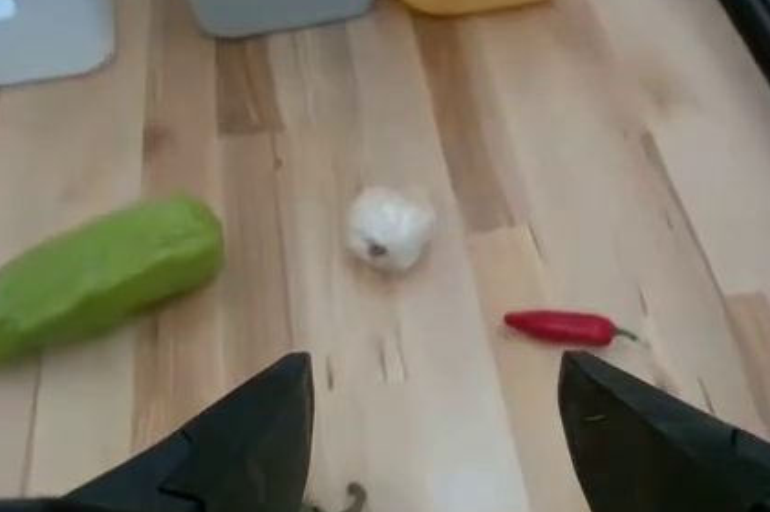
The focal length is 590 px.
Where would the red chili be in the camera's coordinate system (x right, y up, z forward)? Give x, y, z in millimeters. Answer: (91, -24, 291)
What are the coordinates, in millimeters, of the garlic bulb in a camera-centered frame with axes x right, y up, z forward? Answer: (3, 25, 284)
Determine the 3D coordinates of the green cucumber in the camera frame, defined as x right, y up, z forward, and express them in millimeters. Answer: (-130, 1, 261)
